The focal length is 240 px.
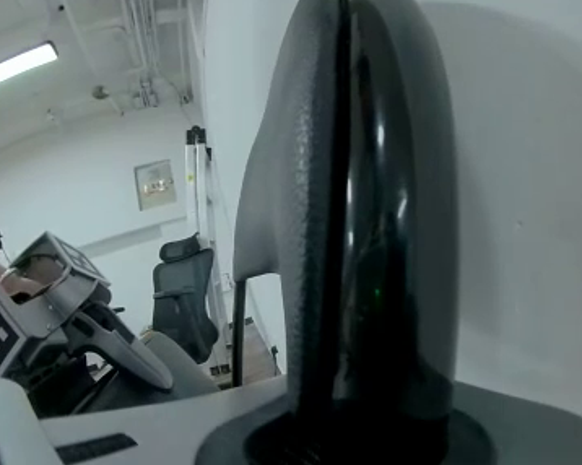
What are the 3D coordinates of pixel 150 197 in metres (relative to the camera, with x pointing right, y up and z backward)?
(-1.687, 0.414, -2.870)

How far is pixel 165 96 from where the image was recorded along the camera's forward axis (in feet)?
9.418

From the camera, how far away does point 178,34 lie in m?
2.061

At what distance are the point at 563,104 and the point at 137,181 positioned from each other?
3462 millimetres

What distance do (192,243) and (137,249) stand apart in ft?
5.266

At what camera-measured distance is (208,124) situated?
2.055 meters

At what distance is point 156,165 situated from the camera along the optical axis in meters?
2.910

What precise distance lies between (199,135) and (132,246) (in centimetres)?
173.5

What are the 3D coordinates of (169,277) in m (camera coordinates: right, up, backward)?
(-0.851, -0.301, -1.691)

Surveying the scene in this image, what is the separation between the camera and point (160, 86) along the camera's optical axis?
2.692 m

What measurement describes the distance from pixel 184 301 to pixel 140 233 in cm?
209.7

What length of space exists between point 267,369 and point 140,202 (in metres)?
2.386

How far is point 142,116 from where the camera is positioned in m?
2.912

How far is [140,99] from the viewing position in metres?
2.767

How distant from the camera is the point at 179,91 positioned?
2888 millimetres

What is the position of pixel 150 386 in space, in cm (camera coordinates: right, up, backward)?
(-13.8, -13.9, -20.3)

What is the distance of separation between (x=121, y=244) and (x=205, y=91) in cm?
210.1

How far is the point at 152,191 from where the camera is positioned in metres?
2.879
